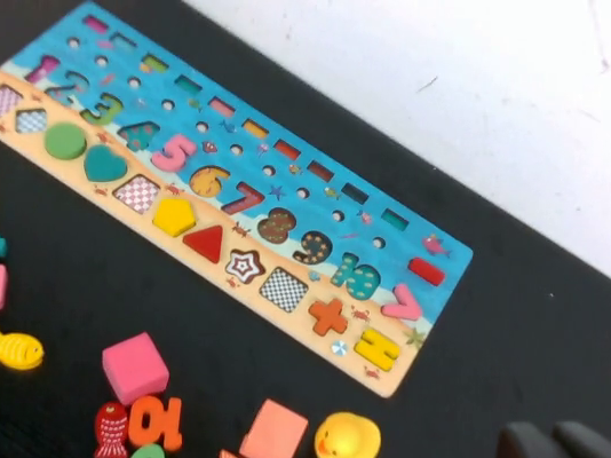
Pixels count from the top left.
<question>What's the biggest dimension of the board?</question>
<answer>~46.2 cm.</answer>
